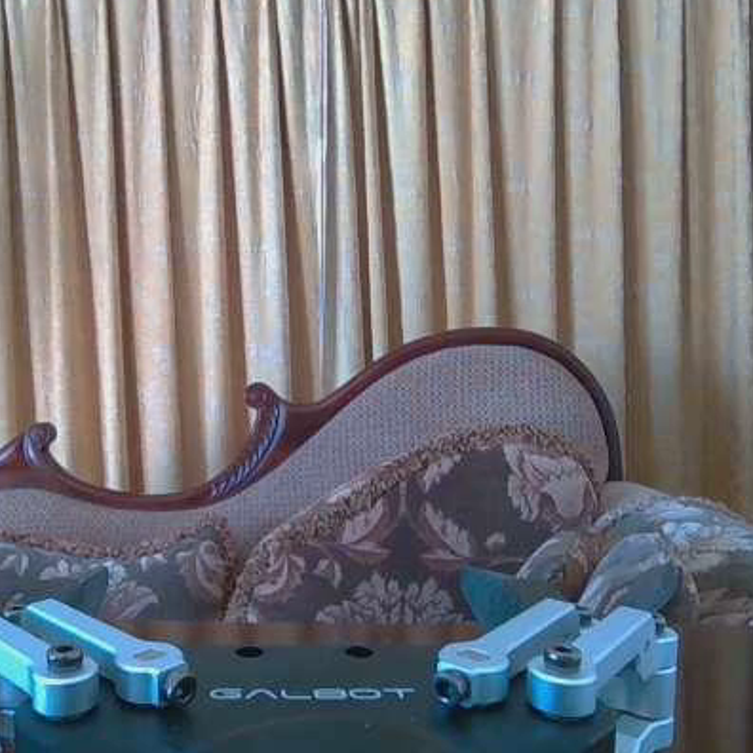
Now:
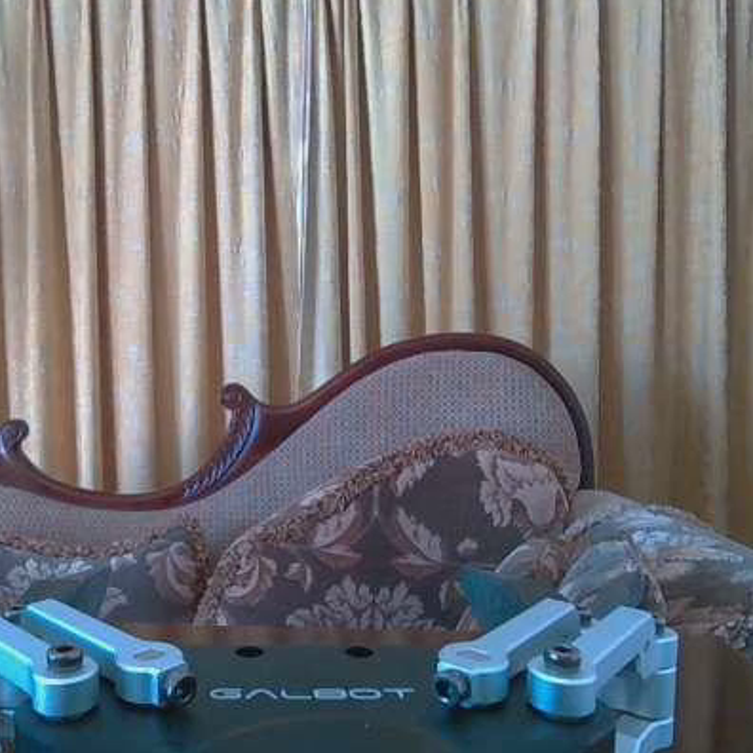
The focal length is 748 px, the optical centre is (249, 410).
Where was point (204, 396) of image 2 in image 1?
[228, 396]
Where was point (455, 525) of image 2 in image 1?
[483, 520]
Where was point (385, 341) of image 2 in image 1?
[407, 337]
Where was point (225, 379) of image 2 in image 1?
[249, 378]
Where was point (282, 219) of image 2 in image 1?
[301, 218]
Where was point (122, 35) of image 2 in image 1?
[139, 39]
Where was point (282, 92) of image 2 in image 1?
[299, 90]
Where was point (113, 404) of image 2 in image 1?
[137, 405]
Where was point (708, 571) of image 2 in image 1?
[741, 562]
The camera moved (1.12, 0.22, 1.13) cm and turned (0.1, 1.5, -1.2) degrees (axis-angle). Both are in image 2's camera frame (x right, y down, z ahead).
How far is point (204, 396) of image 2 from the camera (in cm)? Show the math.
Match in image 1: (228, 396)
Lens distortion: small
Corrected for the turn = (228, 396) rotated by (-0.1, -1.5, 1.2) degrees = (209, 397)
Shift in x = 209 − 204 = 5 px, too small to triangulate
Depth ≈ 232.4 cm
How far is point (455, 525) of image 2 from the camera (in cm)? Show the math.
Match in image 1: (483, 520)
Lens distortion: small
Corrected for the turn = (483, 520) rotated by (-0.1, -1.5, 1.2) degrees = (459, 525)
Shift in x = 459 − 455 = 4 px, too small to triangulate
Depth ≈ 142.3 cm
